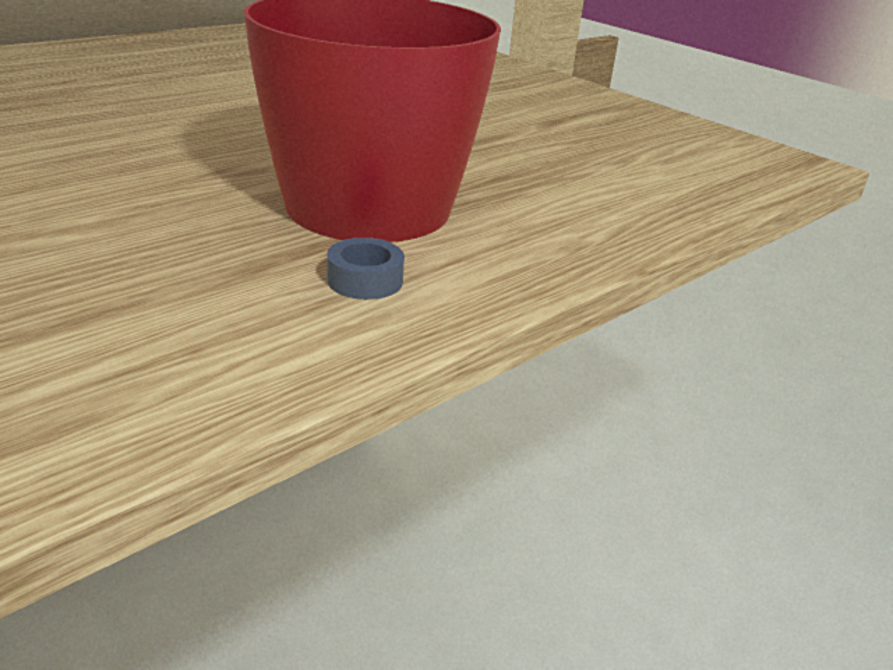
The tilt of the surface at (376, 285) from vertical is 0°.
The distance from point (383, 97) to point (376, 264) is 0.106 m.
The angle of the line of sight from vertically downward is 58°.
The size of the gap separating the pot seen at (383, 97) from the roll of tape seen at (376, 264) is 0.026 m.
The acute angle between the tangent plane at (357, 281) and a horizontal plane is 90°.
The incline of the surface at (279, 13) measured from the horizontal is 86°.
